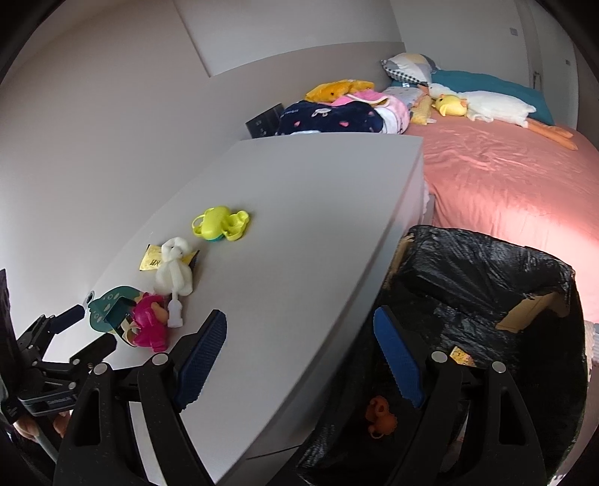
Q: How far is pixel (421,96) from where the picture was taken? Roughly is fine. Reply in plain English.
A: Roughly 1067 millimeters from the viewpoint.
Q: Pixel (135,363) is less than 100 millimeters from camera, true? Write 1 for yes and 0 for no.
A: 0
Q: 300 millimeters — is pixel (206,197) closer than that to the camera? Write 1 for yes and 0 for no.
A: 0
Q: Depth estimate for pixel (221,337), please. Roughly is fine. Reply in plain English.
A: That's 106 millimeters.
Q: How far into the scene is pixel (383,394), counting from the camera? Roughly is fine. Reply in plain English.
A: Approximately 339 millimeters.
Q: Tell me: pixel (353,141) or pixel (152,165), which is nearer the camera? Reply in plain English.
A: Going with pixel (353,141).
